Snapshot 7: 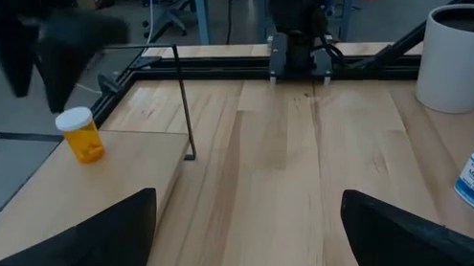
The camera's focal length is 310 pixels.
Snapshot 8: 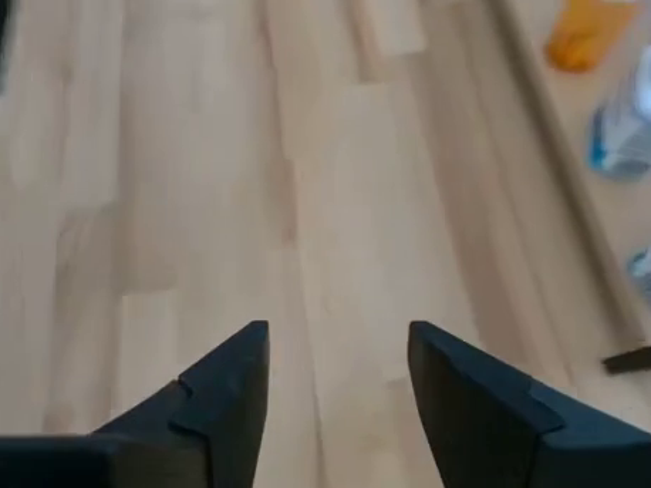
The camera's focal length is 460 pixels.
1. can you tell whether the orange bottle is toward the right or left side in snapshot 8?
right
